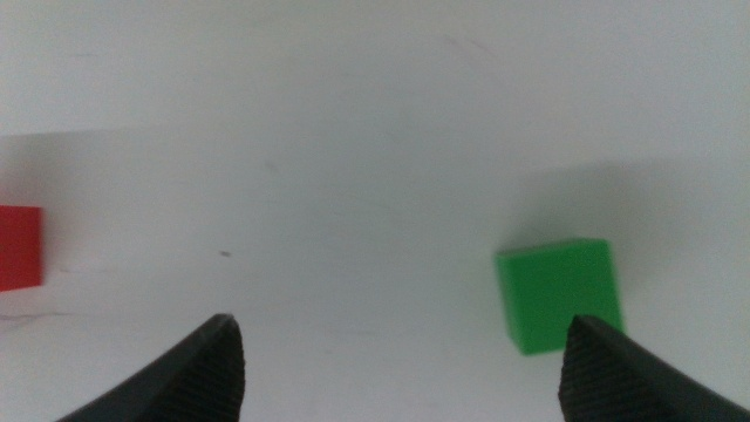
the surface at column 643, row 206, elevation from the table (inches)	0
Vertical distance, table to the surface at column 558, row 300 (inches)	2
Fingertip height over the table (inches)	8
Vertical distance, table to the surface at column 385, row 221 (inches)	0
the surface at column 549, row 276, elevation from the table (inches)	2
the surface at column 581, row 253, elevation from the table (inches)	2
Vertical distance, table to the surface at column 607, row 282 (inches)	2
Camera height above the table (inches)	13
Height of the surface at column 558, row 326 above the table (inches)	2
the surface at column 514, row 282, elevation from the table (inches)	2
